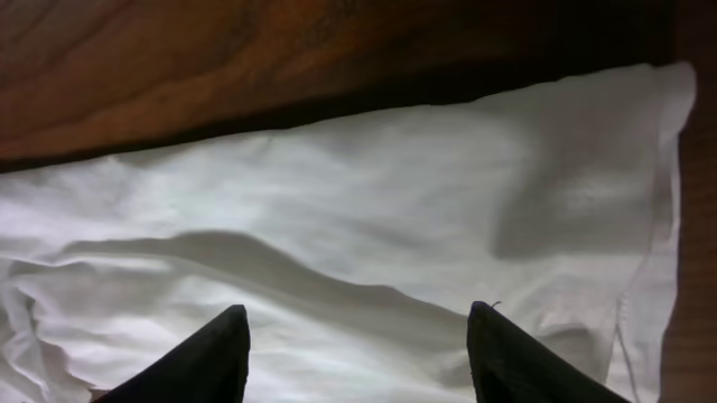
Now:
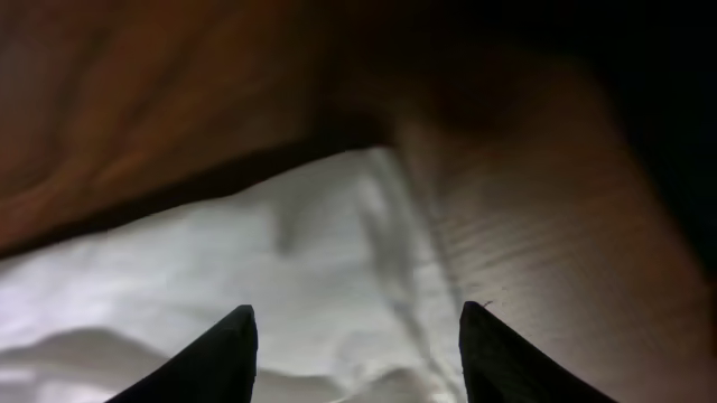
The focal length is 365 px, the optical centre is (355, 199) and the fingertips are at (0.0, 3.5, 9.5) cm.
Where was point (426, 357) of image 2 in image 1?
[617, 321]
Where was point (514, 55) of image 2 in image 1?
out of view
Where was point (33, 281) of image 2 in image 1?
[187, 172]
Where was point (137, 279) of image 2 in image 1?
[307, 185]
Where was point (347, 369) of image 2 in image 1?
[531, 316]
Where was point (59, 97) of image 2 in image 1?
out of view
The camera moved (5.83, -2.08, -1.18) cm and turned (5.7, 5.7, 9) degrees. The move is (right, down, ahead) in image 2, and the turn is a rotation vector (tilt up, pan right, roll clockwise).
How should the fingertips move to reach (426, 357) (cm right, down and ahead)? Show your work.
Match in image 1: (617, 321)
Lens distortion: small
Without the rotation = (617, 321) rotated by (-5.7, -5.7, -9) degrees = (590, 314)
Disparity in x = 590 - 426 = 164 px
Pixels from centre = 590 - 355 = 235 px
Depth = (focal length · move right - pixels from centre · move ahead) / disparity = (365 · 5.83 - 235 · (-1.18)) / 164 = (2127.95 - (-277.3)) / 164 = 2405.25 / 164 = 14.7 cm
Right of the camera = (x - centre x) · depth / focal length = (426 - 355) · 14.7 / 365 = 2.9 cm
Down from the camera = (y - centre y) · depth / focal length = (357 - 199) · 14.7 / 365 = 6.4 cm
From the fingertips = (right, down, depth) - fingertips = (2.9, 6.4, 14.7) - (0.0, 3.5, 9.5) = (2.9, 2.9, 5.2) cm
Between the fingers? no
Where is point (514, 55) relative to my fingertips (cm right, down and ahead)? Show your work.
Match in image 1: out of view, so can't triangulate
Depth ≈ 9.7 cm
Right of the camera = (x - centre x) · depth / focal length = (514 - 355) · 9.7 / 365 = 4.2 cm
Down from the camera = (y - centre y) · depth / focal length = (55 - 199) · 9.7 / 365 = -3.8 cm
From the fingertips = (right, down, depth) - fingertips = (4.2, -3.8, 9.7) - (0.0, 3.5, 9.5) = (4.2, -7.3, 0.2) cm
Between the fingers? no
